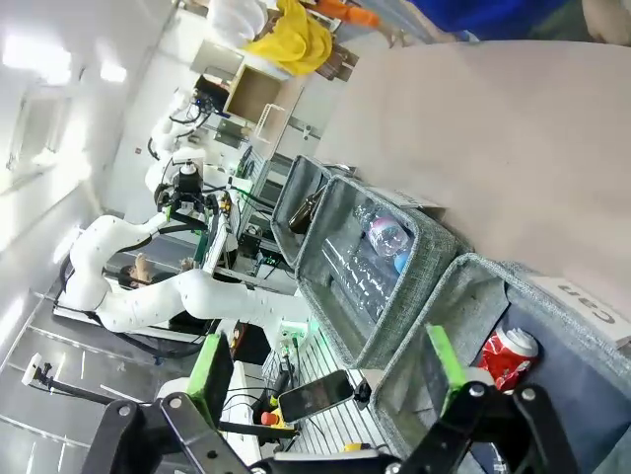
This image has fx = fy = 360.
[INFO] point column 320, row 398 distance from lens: 70.2 cm
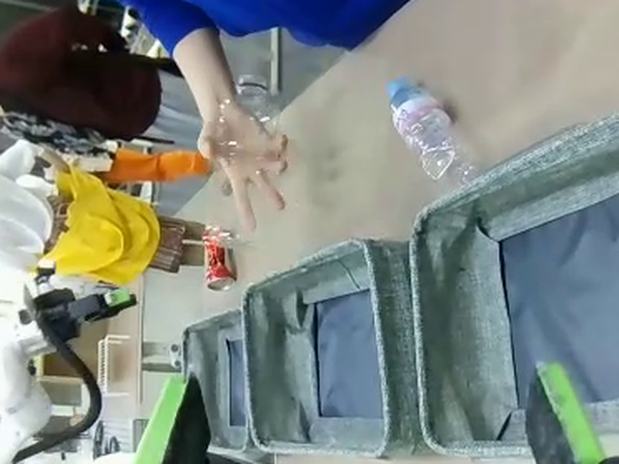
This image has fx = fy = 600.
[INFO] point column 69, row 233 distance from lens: 245.2 cm
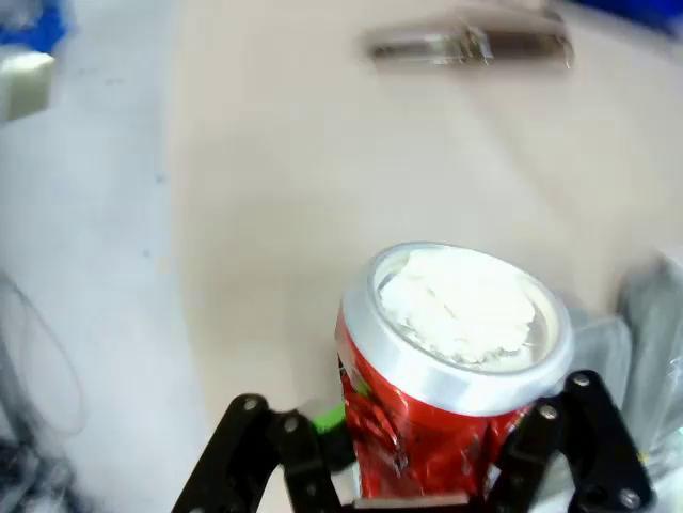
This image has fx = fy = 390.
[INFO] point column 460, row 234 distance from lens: 35.0 cm
